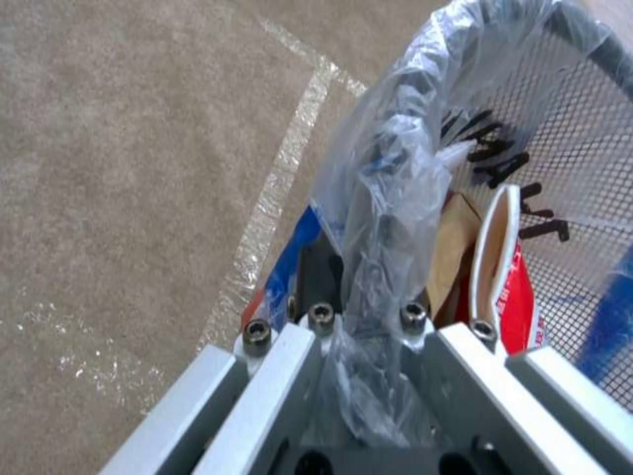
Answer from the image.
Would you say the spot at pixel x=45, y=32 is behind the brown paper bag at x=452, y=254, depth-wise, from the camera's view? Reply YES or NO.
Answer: YES.
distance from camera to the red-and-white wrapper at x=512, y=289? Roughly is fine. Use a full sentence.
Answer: The red-and-white wrapper at x=512, y=289 lies at roughly 15 centimeters from the camera.
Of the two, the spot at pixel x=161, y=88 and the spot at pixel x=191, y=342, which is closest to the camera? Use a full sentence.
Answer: Comparing the spot at pixel x=161, y=88 with the spot at pixel x=191, y=342, the nearer to the camera is the spot at pixel x=191, y=342.
